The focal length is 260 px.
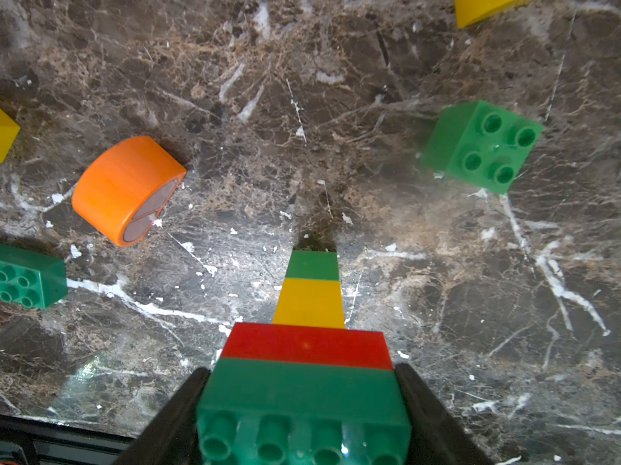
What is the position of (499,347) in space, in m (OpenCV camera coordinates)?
(0.141, 0.080, 0.201)

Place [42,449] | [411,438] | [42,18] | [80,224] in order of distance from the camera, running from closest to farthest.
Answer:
[411,438], [42,18], [80,224], [42,449]

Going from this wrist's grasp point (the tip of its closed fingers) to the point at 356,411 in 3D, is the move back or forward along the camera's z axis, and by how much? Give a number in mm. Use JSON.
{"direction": "back", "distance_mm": 20}

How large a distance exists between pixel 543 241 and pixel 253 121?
19.9 centimetres

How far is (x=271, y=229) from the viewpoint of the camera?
181 mm

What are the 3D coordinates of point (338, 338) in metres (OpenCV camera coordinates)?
(0.011, 0.039, 0.104)

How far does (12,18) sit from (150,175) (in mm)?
122

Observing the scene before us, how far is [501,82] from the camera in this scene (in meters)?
0.15

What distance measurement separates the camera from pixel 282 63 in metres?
0.15

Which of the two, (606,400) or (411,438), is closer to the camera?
(411,438)

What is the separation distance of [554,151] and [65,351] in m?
0.40

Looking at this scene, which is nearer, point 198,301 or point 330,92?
point 330,92

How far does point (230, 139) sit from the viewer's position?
164 millimetres

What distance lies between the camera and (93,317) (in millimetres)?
214

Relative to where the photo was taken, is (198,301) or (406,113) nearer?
(406,113)

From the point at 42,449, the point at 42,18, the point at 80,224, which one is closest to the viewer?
the point at 42,18

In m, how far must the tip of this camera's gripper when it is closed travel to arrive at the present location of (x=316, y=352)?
0.01

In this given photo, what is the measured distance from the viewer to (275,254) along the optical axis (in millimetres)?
187

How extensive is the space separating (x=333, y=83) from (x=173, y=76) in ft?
0.32

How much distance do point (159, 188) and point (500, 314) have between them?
0.24m

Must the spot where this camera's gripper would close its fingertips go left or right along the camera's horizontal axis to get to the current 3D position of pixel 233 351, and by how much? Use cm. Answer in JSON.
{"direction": "left", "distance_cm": 2.6}

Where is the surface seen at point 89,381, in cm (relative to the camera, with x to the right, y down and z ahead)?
(-20.6, 13.0, 23.7)

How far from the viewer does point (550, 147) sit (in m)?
0.16

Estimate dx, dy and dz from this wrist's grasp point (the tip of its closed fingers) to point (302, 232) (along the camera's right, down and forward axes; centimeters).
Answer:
(-0.4, -5.0, 8.5)

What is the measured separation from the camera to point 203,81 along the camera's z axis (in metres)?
0.15

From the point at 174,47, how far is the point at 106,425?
326 millimetres

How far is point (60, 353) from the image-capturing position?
22.8 cm
